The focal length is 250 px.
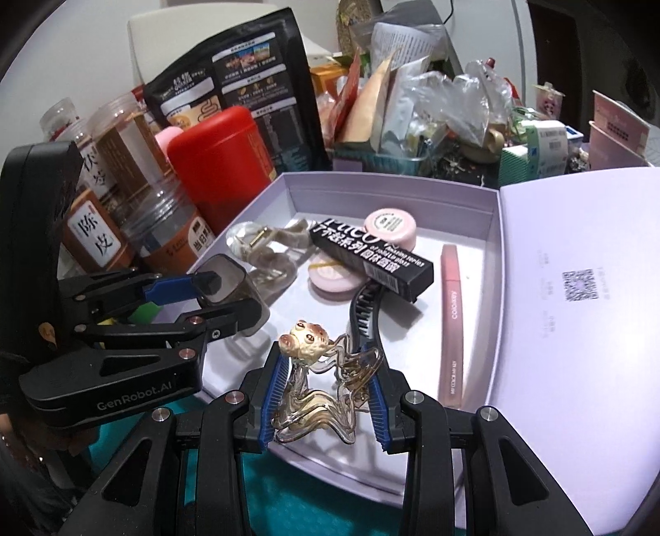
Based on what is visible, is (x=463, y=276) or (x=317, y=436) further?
(x=463, y=276)

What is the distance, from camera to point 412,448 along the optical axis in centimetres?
6.1

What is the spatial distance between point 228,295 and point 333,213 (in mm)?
169

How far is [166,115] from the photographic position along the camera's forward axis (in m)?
0.244

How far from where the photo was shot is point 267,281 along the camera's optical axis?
0.686 feet

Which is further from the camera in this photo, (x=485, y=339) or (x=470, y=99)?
(x=470, y=99)

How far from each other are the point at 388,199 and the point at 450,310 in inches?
4.82

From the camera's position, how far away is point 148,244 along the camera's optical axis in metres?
0.200

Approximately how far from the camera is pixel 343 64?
387mm

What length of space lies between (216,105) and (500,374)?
38.4 cm

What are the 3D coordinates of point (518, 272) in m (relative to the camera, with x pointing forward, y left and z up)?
(0.109, -0.106, 0.005)

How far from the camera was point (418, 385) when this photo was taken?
0.147 meters

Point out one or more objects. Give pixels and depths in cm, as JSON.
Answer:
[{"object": "pink tube", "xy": [450, 314], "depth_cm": 15.9}]

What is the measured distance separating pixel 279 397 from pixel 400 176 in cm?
19.9

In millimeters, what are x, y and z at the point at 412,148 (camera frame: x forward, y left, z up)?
(259, -104, 158)

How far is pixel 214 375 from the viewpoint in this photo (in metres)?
0.186

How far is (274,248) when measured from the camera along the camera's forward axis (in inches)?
8.67

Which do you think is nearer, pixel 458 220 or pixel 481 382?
pixel 481 382
